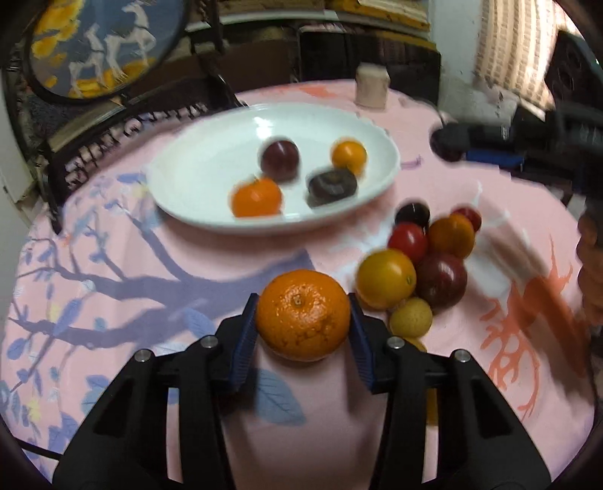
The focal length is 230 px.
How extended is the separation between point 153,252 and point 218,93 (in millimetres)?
343

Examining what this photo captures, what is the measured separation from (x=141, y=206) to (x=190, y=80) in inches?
10.75

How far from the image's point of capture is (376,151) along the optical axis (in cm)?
23.0

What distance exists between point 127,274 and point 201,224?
0.296 feet

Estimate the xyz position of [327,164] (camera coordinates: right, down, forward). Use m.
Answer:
(0.028, -0.080, 0.237)

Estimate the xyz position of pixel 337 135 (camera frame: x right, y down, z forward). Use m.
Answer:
(0.047, -0.133, 0.275)

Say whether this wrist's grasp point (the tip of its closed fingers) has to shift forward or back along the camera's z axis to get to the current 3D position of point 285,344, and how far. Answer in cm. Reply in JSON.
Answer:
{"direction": "back", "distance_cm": 4.2}

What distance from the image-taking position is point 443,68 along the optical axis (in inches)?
39.59

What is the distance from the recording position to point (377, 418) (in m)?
0.09

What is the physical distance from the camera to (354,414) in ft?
0.31

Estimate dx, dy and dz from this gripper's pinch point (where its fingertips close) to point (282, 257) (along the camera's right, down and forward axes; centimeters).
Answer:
(-1.3, -2.2, 3.2)

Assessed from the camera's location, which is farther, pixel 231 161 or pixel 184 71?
pixel 184 71

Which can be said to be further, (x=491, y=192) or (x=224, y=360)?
(x=491, y=192)

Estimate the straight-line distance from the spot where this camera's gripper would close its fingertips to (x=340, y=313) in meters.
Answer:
0.04

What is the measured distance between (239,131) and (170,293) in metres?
0.23

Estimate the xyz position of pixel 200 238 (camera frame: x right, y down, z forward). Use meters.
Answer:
(-0.081, -0.001, 0.174)

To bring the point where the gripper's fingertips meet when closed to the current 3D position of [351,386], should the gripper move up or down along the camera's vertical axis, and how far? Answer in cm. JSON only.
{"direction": "down", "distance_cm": 4.5}

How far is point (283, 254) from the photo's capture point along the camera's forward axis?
16.4 centimetres

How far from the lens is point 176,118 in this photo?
349mm

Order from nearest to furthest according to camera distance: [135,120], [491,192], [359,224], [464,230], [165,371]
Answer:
[165,371]
[464,230]
[359,224]
[491,192]
[135,120]

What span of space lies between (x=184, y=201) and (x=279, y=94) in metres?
0.41

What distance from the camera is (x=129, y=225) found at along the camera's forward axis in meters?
0.19

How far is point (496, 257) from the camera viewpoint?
0.507ft

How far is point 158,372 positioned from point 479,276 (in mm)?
213

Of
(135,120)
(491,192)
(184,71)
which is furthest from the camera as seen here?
(184,71)

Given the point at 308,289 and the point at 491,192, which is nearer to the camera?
the point at 308,289

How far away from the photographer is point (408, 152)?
0.872 feet
